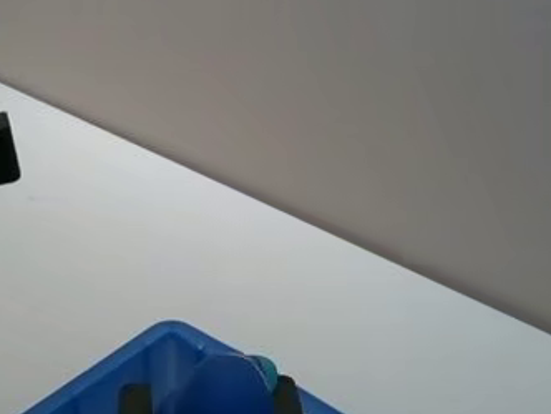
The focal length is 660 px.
**quick q: the spot at pixel column 460, row 49 farther from cam than the spot at pixel column 334, row 88? (Y/N)**
N.

**How far from the camera would you say the spot at pixel column 448, row 203 is?**
0.486 m.

**camera to the spot at pixel column 170, row 211 distance pls**
0.557 m.

**Please report the distance between the lens and the spot at pixel column 15, row 233.**
0.516 m.

**What is the distance between the camera and the spot at pixel column 346, row 235?**
0.549 m.

**how far away is the spot at pixel column 370, row 143 from the camera in this shot**
0.507 m.

**dist the spot at pixel column 370, row 143 to the spot at pixel column 15, row 233?**
0.292 m.

